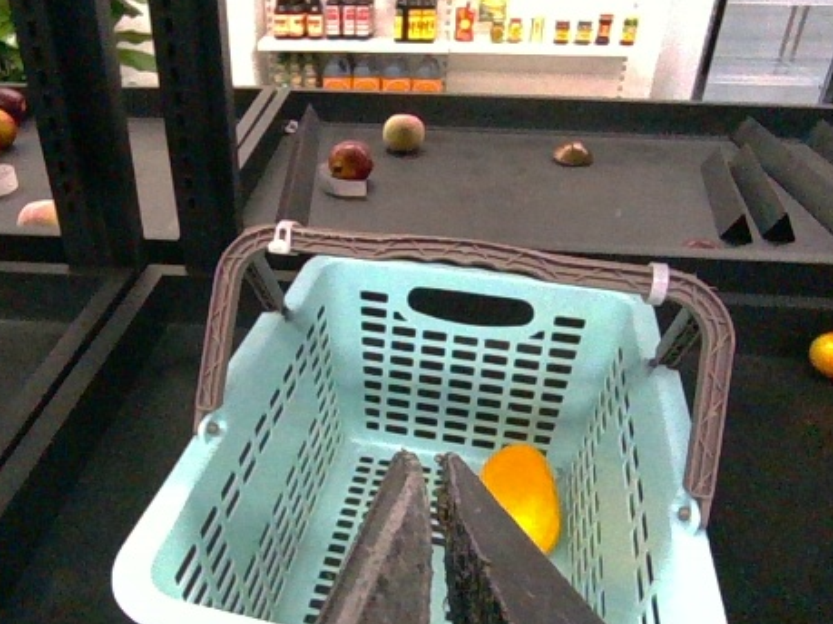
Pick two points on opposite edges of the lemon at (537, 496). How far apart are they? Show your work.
True span ≈ 7.6 cm
Edge pixels: (497, 451), (561, 523)
Span in the image = sqrt((561 - 497)^2 + (523 - 451)^2) = 96 px
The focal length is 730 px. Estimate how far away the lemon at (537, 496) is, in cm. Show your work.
Depth = focal length * true span / span in the image = 730 * 7.6 / 96 = 57.8 cm
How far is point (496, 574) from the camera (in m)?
0.072
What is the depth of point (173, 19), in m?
0.748
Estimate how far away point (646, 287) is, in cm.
37.1
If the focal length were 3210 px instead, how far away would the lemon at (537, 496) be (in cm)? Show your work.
Depth = focal length * true span / span in the image = 3210 * 7.6 / 96 = 254.1 cm
